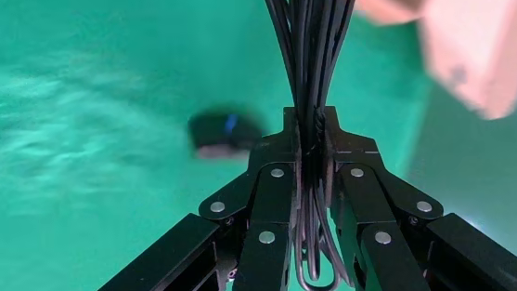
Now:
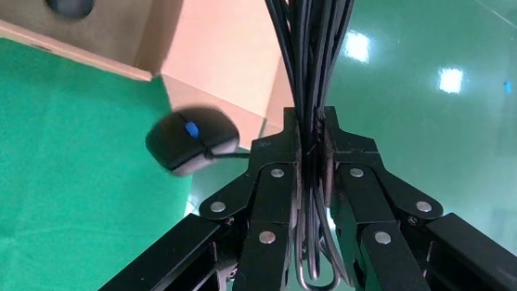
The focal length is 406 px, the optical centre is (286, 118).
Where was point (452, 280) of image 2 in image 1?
on the gripper
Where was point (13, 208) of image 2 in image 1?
[268, 126]
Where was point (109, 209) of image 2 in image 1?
hidden
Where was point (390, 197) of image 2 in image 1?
on the gripper
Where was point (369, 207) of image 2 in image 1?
on the gripper
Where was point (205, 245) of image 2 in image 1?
on the gripper
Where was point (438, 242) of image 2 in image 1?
on the gripper
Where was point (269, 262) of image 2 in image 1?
on the gripper
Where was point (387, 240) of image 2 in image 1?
on the gripper
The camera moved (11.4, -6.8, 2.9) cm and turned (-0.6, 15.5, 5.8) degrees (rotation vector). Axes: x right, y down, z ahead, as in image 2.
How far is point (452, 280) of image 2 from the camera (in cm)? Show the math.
Same point in image 1: it moves with the camera, so can't triangulate
Estimated depth: about 9.0 cm
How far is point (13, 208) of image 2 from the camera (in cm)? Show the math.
Same point in image 1: (268, 126)
Lens distortion: small
Corrected for the turn = (268, 126) rotated by (0.6, -15.5, -5.8) degrees = (155, 130)
Disparity in x = 155 - 13 = 142 px
Pixels from centre = 155 - 286 = -131 px
Depth = (focal length * move right - pixels from centre * move ahead) / disparity = (406 * 11.4 - (-131) * 2.9) / 142 = (4628.4 - (-379.9)) / 142 = 5008.3 / 142 = 35.3 cm
